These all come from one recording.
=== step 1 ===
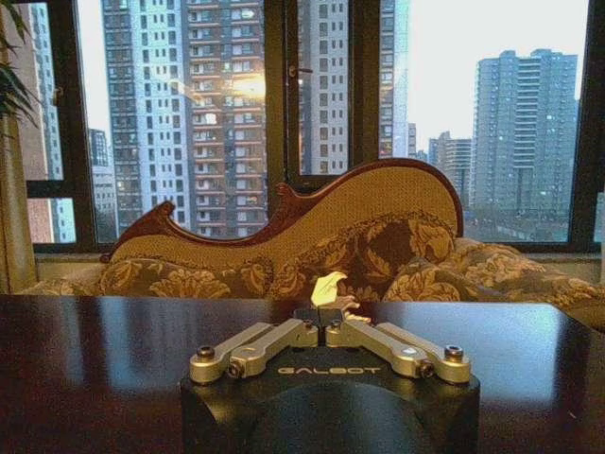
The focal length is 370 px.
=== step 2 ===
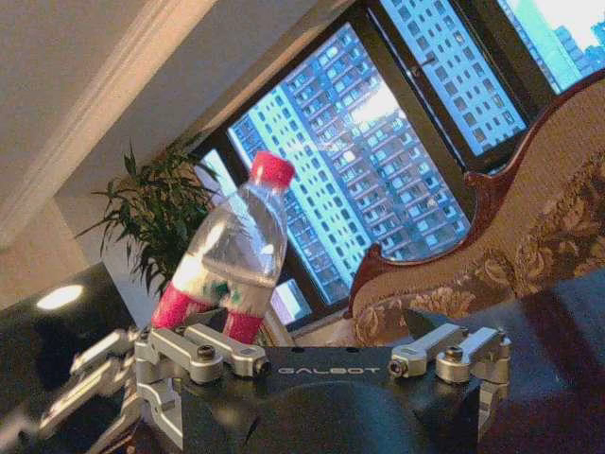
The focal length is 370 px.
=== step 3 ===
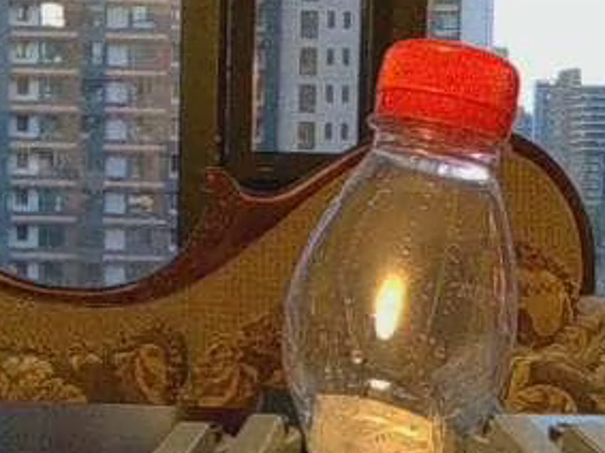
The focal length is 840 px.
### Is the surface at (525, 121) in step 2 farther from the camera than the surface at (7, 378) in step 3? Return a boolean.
true

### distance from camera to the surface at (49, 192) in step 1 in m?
about 1.85 metres

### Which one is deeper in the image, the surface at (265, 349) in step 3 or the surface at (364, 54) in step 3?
the surface at (364, 54) in step 3

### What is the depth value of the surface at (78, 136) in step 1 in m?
about 1.79 metres

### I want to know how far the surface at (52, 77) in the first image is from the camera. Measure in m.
about 1.74 metres

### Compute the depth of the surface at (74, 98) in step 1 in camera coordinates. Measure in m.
about 1.76 metres

